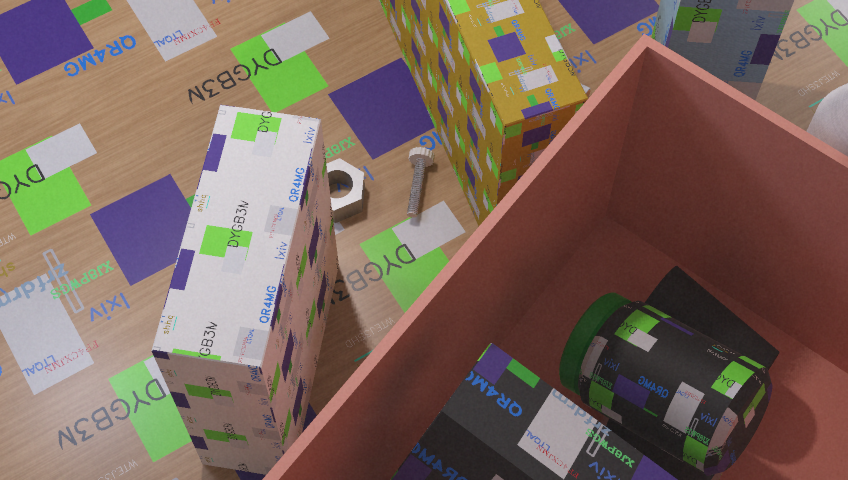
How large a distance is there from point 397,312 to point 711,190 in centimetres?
24.1

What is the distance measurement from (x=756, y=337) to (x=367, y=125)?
34.0 cm

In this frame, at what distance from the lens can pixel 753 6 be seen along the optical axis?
90.8 centimetres

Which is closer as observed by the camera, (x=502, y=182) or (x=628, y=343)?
(x=628, y=343)

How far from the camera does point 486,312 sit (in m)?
0.895

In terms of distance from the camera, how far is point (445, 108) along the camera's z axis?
3.329ft

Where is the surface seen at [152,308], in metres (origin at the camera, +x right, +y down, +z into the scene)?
(-0.196, 0.049, 1.005)

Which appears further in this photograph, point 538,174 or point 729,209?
point 729,209

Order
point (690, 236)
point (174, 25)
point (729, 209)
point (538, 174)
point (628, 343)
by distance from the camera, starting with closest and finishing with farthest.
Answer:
point (538, 174), point (628, 343), point (729, 209), point (690, 236), point (174, 25)

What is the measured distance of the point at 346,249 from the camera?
1.027m

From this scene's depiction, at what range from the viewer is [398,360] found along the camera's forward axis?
0.782 meters

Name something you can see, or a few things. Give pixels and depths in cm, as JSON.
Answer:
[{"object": "jar", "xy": [666, 382], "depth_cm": 84.6}, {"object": "bolt", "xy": [420, 164], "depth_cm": 104.5}]

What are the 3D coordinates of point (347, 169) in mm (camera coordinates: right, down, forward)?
(-57, -52, 1035)

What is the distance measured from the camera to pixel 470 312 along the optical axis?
85.9cm

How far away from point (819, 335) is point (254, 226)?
16.20 inches

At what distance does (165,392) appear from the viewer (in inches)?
38.42

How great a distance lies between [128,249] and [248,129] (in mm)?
232

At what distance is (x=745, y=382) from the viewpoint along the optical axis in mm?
835
